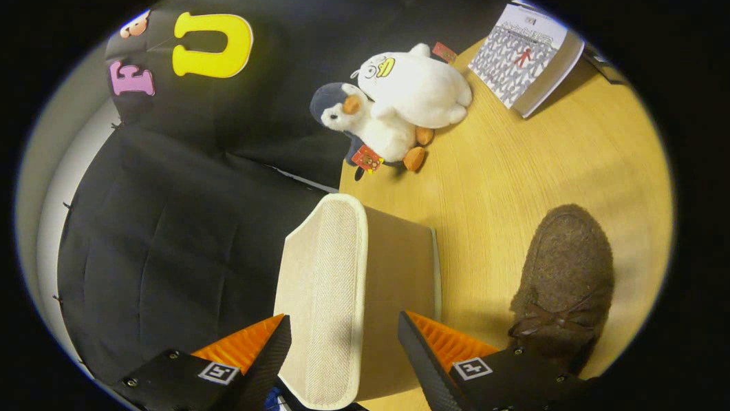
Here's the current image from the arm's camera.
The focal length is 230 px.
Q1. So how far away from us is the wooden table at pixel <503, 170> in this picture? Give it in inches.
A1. 9.5 inches

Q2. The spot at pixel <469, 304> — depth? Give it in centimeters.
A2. 21.9 centimeters

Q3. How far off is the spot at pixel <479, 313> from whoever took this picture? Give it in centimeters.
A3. 20.1 centimeters

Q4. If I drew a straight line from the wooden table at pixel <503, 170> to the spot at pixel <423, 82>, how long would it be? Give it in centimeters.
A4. 18.0 centimeters

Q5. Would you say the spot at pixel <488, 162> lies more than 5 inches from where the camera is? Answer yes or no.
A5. Yes

